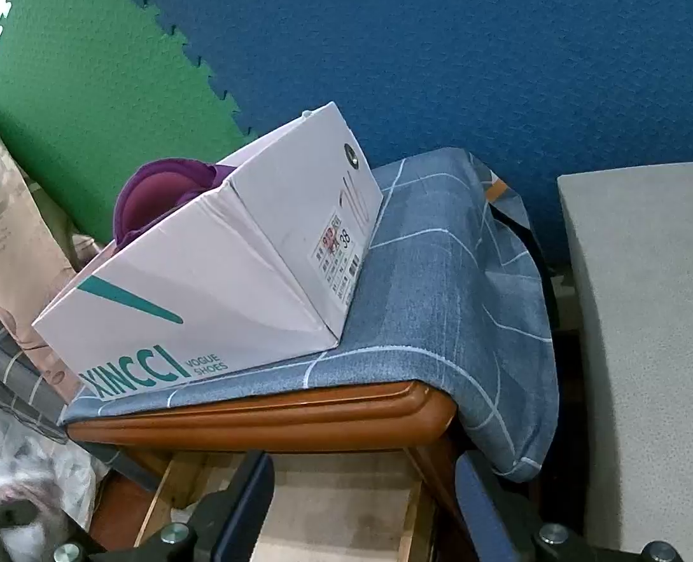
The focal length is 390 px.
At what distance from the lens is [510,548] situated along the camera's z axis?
61 millimetres

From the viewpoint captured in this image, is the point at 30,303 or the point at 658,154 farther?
the point at 30,303

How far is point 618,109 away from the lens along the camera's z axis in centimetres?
37.5

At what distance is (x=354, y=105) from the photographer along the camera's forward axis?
0.510 m

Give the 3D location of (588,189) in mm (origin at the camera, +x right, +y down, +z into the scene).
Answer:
(221, -96, 308)

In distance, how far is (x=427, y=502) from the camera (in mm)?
280

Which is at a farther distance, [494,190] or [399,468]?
[494,190]

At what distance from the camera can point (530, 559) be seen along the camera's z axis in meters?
0.057

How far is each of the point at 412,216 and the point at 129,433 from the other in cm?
31.2

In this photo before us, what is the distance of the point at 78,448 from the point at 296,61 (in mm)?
1257

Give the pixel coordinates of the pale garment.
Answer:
(24, 472)

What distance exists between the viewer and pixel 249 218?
18.9cm

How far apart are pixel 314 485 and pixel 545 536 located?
405 mm

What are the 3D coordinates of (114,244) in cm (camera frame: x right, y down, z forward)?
(-28.1, -5.6, 41.7)

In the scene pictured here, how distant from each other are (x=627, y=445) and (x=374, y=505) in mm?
301

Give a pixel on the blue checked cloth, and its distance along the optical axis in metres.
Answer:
(434, 294), 0.230 metres

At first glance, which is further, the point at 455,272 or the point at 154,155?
the point at 154,155

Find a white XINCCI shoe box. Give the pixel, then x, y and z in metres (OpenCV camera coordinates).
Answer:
[217,294], at (-0.073, 0.006, 0.215)

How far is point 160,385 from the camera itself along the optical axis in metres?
0.288

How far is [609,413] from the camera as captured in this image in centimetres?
14.8
